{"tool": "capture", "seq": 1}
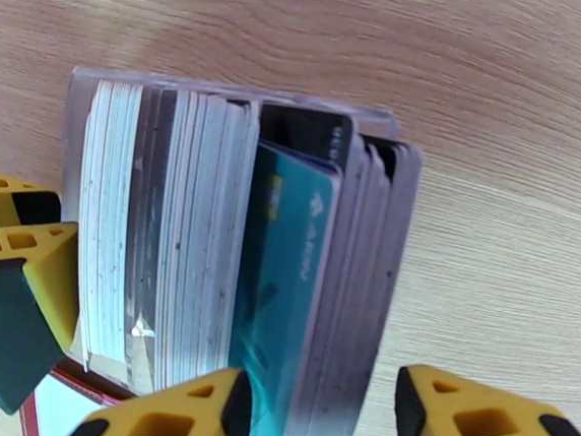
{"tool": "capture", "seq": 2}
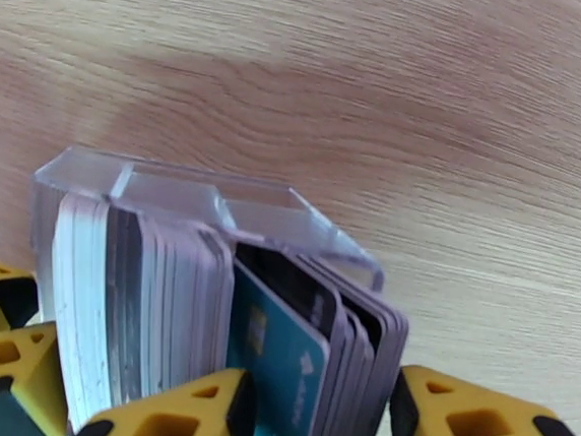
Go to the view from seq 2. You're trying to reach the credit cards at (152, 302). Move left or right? Left
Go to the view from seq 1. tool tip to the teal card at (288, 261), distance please 3.1 cm
